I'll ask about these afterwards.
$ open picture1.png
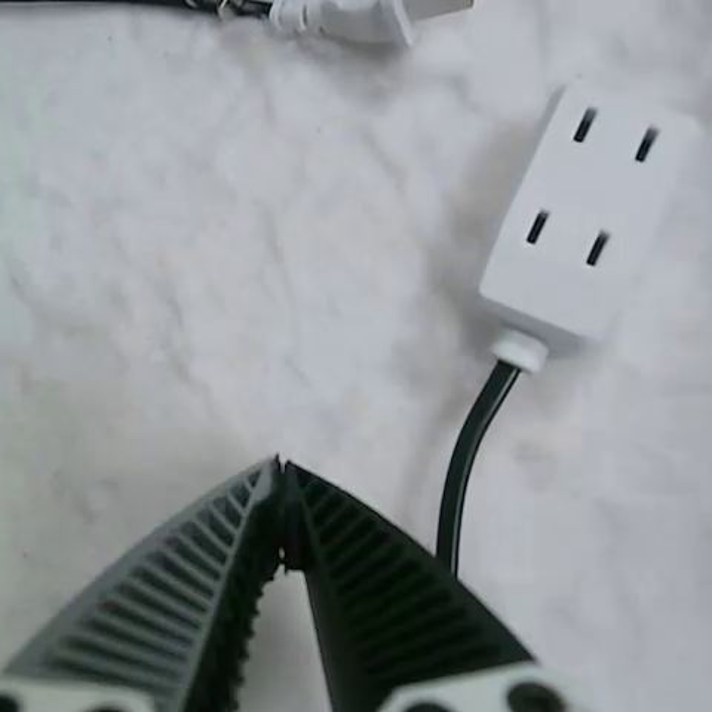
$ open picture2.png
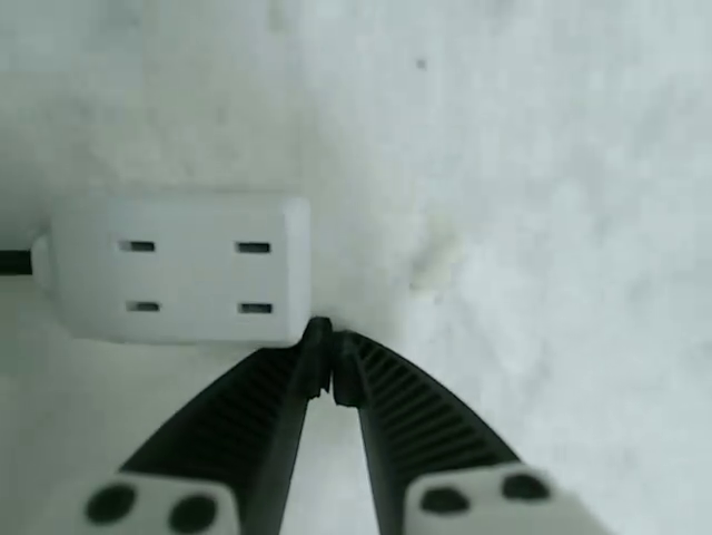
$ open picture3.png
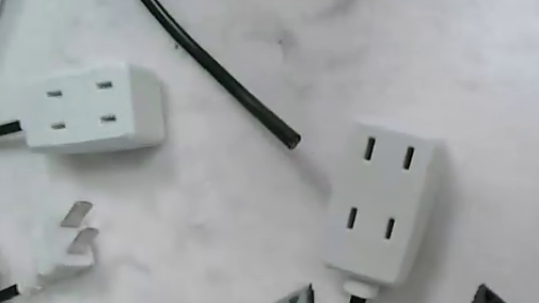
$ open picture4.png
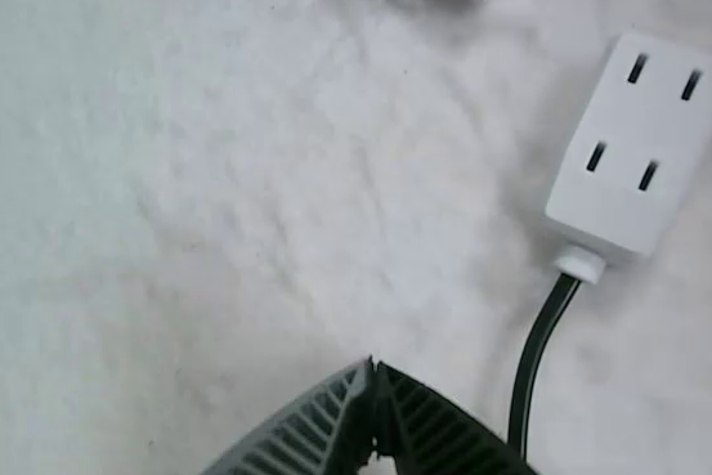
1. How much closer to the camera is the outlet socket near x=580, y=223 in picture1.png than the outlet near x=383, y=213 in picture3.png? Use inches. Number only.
0.9
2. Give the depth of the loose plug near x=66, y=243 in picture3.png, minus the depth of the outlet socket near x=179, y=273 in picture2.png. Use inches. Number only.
1.9
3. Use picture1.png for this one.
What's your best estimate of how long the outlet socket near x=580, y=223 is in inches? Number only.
1.7
